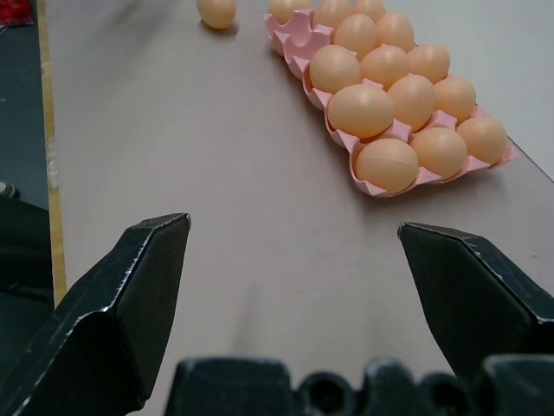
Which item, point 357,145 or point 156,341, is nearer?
point 156,341

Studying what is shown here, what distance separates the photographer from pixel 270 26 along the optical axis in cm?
35.3

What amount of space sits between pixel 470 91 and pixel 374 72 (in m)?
0.078

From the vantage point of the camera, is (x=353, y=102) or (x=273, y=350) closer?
(x=273, y=350)

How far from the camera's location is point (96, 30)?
1.172 feet

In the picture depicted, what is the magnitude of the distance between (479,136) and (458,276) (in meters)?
0.219

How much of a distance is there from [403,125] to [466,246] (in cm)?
20.6

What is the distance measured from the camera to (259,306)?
19.7cm

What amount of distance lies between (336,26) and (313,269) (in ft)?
0.837

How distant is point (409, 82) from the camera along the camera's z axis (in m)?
0.269

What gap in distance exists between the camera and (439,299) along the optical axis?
8.2cm

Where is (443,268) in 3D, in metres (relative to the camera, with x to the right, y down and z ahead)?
(0.040, 0.014, 0.080)

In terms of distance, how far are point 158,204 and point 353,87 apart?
166 mm

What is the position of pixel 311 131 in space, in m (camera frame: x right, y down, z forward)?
(0.034, -0.066, 0.296)

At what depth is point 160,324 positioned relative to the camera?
0.075 metres

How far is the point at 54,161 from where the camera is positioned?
0.251 metres

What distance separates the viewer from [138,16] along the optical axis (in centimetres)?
38.0

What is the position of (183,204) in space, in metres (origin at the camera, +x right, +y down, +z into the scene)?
(-0.061, -0.002, 0.235)

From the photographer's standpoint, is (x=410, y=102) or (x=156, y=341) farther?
(x=410, y=102)

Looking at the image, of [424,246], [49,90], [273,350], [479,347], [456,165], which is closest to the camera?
[479,347]

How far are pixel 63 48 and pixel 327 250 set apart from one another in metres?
0.326

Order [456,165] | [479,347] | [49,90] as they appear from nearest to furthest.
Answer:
[479,347] < [456,165] < [49,90]

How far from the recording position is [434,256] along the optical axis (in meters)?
0.085
